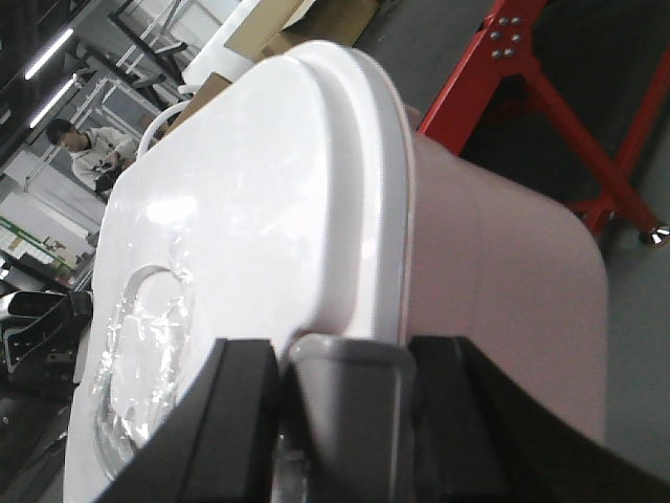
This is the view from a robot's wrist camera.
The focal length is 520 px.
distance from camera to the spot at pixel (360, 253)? 5.0 inches
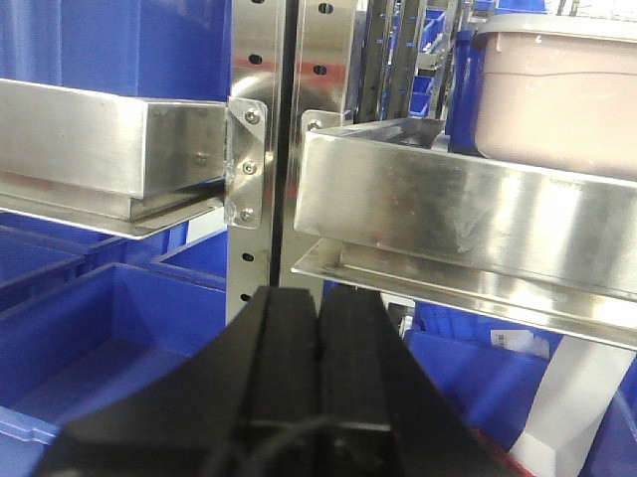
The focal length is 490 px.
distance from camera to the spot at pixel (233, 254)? 20.1 inches
